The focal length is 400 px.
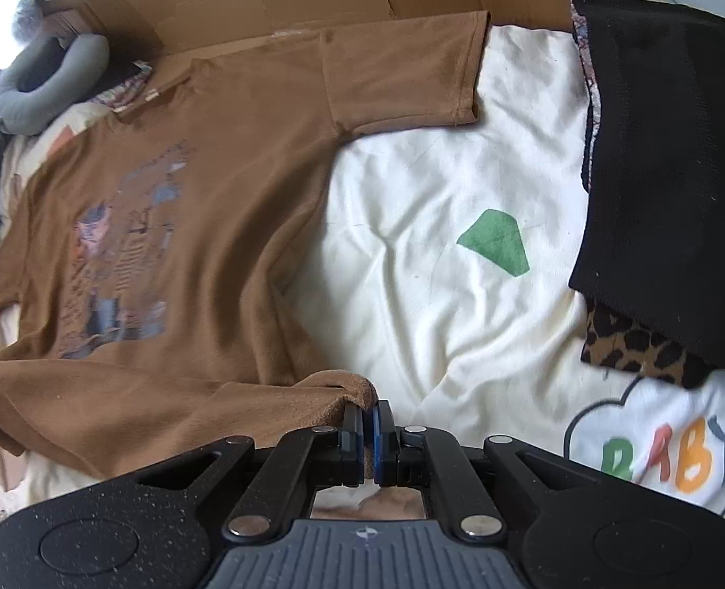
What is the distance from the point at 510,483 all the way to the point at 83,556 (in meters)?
0.078

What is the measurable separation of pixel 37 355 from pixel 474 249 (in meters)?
0.534

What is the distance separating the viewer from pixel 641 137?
0.173 m

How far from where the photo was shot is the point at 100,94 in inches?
22.15

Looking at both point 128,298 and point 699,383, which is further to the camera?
point 128,298

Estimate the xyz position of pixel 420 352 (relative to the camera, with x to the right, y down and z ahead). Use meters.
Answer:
(0.039, 0.038, 0.258)

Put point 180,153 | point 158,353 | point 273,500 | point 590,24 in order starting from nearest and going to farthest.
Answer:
point 273,500 < point 590,24 < point 158,353 < point 180,153

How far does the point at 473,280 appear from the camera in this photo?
0.876ft

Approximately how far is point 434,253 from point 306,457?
0.223m

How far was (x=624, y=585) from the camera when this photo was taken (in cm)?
3.4

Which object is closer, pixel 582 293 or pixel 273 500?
pixel 273 500

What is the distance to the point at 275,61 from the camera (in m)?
0.438

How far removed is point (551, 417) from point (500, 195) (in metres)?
0.166

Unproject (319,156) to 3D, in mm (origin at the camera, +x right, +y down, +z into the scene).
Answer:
(-39, -125, 344)

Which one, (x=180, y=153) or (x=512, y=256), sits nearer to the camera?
(x=512, y=256)

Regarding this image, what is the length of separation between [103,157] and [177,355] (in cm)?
40.1

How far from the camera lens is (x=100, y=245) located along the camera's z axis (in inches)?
16.11

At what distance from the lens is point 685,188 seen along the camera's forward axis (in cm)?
16.4

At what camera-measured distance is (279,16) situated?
1.633 ft

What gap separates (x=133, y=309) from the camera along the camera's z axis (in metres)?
0.349

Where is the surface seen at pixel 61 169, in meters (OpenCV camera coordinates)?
(-0.516, -0.223, 0.508)

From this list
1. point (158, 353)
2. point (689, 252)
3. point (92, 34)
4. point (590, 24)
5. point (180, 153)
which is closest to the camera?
point (689, 252)

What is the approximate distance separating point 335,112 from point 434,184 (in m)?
0.135
